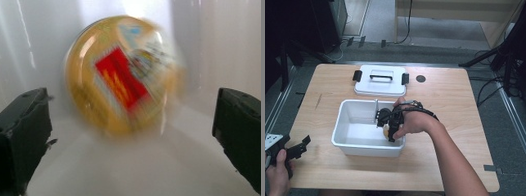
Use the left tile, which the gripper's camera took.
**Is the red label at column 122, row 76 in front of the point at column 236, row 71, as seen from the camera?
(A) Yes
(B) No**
(A) Yes

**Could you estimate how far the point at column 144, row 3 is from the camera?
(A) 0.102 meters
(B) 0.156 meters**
(B) 0.156 meters

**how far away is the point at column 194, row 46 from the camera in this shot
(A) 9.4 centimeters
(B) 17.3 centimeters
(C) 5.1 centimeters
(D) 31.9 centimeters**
(B) 17.3 centimeters

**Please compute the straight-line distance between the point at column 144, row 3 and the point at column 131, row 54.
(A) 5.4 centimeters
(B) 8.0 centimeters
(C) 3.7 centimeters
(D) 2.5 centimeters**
(C) 3.7 centimeters

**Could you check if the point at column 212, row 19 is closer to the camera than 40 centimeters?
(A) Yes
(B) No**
(A) Yes

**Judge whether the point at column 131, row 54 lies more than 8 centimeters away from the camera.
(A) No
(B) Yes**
(B) Yes

